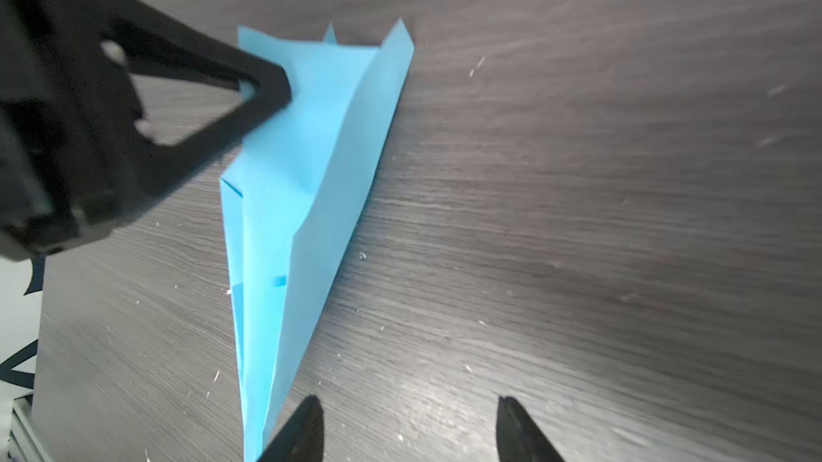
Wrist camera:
Question: What move in the plane at right angles to the fingers makes the tool tip face the light-blue paper plane head-on? Answer in a sentence.
Answer: To line the gripper up with the light-blue paper plane, it should move 1.9 inches left and 1.3 inches up.

Question: Tell me the along-axis distance from the gripper's tips to the light-blue paper plane. Answer in a sentence.
Answer: Projected onto the approach axis, the distance from the fingertips to the light-blue paper plane comes to 3.3 inches.

